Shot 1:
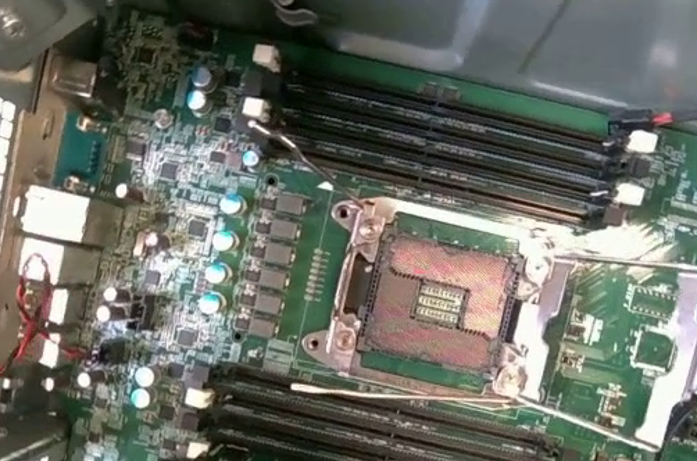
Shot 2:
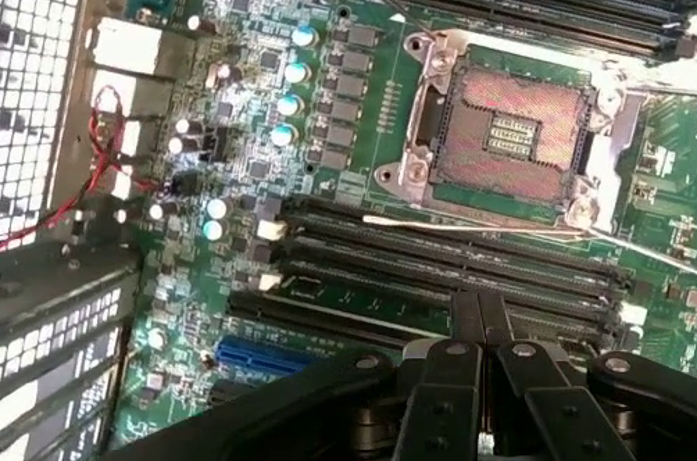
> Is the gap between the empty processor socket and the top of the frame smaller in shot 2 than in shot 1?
yes
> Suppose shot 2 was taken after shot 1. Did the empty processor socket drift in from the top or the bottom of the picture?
the bottom
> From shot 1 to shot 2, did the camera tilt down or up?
down
